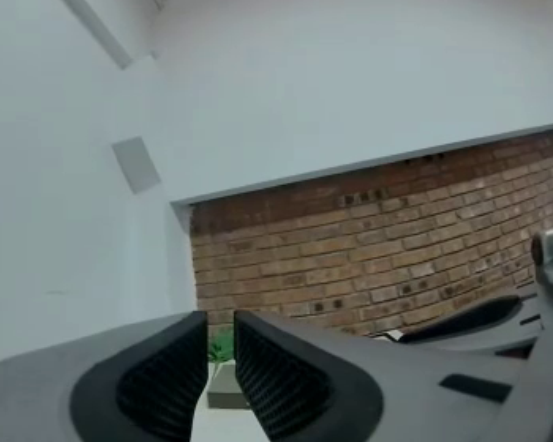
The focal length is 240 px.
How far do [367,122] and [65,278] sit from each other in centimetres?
120.4

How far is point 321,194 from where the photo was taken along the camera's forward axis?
1063 millimetres

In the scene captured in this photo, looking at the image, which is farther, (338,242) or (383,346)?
(338,242)

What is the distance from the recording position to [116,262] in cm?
71.2

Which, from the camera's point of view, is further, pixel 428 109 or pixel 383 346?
pixel 428 109

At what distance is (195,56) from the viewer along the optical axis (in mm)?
1073

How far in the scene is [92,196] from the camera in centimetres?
63.7

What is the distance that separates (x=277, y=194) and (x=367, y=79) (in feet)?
2.216

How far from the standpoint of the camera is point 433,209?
1.020 m

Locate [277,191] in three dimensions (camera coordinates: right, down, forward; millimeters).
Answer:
(6, -131, 1077)

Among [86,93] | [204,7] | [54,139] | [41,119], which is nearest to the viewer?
[41,119]

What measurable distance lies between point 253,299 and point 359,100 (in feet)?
3.158

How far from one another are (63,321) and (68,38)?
993 mm

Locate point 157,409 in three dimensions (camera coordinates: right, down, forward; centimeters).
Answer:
(-3.7, 6.8, 6.6)

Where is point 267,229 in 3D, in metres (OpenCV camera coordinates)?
(-0.037, 0.038, 1.047)

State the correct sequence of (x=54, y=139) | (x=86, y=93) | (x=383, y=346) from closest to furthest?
(x=383, y=346) < (x=54, y=139) < (x=86, y=93)

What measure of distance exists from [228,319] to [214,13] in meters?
1.763

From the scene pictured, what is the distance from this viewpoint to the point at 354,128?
3.105ft

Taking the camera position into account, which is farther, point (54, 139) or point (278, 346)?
point (54, 139)

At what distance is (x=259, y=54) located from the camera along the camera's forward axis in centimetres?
104.5

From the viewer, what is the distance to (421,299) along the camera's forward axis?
95.0cm

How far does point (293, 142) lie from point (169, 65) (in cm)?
86.2

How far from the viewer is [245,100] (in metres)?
0.994
